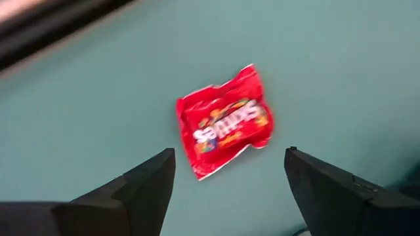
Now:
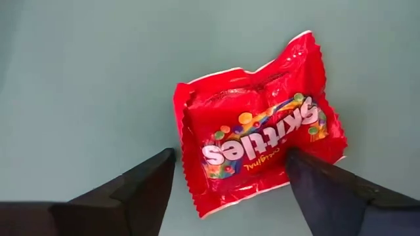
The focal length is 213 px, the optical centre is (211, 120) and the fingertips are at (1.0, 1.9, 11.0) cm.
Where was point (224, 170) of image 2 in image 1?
[207, 146]
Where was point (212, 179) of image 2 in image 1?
[202, 153]
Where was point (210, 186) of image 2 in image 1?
[201, 158]
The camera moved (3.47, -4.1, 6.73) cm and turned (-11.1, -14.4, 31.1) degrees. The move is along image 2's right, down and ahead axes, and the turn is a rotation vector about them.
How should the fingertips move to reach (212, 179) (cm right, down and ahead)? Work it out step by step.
Match in image 1: (202, 153)
Lens distortion: small
Without the rotation = (202, 153) rotated by (11.1, 14.4, -31.1) degrees = (261, 99)
Disparity in y = 99 - 179 = -80 px
Pixels from centre = 99 - 120 = -21 px
Depth = (focal length * move down - pixels from centre * move ahead) / disparity = (213 * (-4.1) - (-21) * 6.73) / (-80) = (-873.3 - (-141.33)) / (-80) = -731.97 / (-80) = 9.1 cm
Right of the camera = (x - centre x) * depth / focal length = (212 - 211) * 9.1 / 213 = 0.0 cm
Down from the camera = (y - centre y) * depth / focal length = (179 - 120) * 9.1 / 213 = 2.5 cm
From the fingertips = (right, down, depth) - fingertips = (0.0, 2.5, 9.1) - (1.0, 1.9, 11.0) = (-1.0, 0.6, -1.9) cm
If I closed now, would that point be between the fingertips? yes
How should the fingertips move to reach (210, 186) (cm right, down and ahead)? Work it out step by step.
Match in image 1: (201, 158)
Lens distortion: small
Without the rotation = (201, 158) rotated by (11.1, 14.4, -31.1) degrees = (263, 104)
Disparity in y = 104 - 186 = -82 px
Pixels from centre = 104 - 120 = -16 px
Depth = (focal length * move down - pixels from centre * move ahead) / disparity = (213 * (-4.1) - (-16) * 6.73) / (-82) = (-873.3 - (-107.68)) / (-82) = -765.62 / (-82) = 9.3 cm
Right of the camera = (x - centre x) * depth / focal length = (210 - 211) * 9.3 / 213 = 0.0 cm
Down from the camera = (y - centre y) * depth / focal length = (186 - 120) * 9.3 / 213 = 2.9 cm
From the fingertips = (right, down, depth) - fingertips = (0.0, 2.9, 9.3) - (1.0, 1.9, 11.0) = (-1.0, 1.0, -1.7) cm
If I closed now, would that point be between the fingertips? yes
